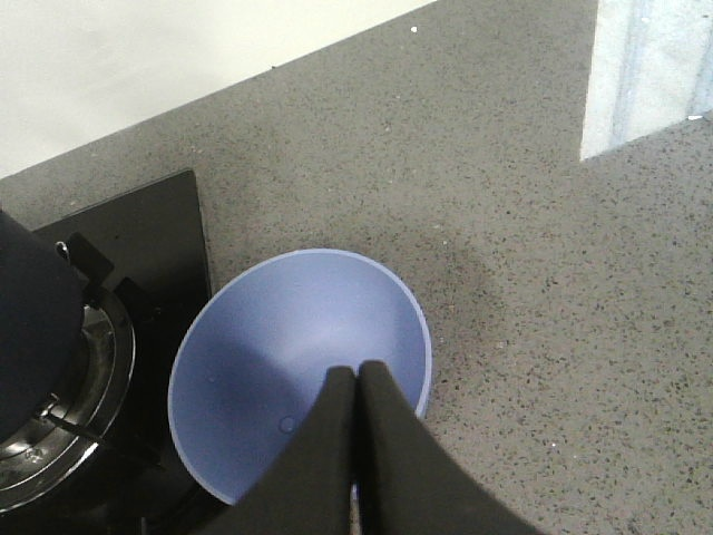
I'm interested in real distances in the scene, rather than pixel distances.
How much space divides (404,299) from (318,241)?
146 mm

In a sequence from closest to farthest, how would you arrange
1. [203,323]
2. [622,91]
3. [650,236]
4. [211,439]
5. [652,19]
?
[211,439] < [203,323] < [650,236] < [622,91] < [652,19]

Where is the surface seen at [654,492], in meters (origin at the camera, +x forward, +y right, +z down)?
(0.287, 0.153, 0.123)

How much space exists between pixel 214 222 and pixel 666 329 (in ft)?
1.158

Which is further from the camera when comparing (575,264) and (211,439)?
(575,264)

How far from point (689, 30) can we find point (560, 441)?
37.1cm

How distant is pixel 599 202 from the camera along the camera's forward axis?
392 millimetres

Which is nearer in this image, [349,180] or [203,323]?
[203,323]

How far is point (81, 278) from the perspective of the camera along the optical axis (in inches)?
17.12

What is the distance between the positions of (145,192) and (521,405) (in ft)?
1.250

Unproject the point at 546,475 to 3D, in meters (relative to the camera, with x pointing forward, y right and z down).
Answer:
(0.304, 0.103, 0.121)

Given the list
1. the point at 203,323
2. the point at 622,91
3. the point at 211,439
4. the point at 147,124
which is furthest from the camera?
the point at 147,124

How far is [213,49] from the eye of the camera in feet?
1.785

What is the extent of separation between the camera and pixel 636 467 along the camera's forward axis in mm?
295

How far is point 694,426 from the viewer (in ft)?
0.982

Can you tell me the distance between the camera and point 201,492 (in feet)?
1.127

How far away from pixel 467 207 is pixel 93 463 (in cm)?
31.9

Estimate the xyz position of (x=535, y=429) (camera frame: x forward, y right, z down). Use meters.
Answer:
(0.318, 0.101, 0.101)

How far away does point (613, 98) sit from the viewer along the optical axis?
443 mm

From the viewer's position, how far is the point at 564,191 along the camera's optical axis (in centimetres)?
40.5

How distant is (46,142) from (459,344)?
47.5cm

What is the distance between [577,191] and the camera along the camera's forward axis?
402 mm

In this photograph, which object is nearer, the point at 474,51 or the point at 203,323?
the point at 203,323
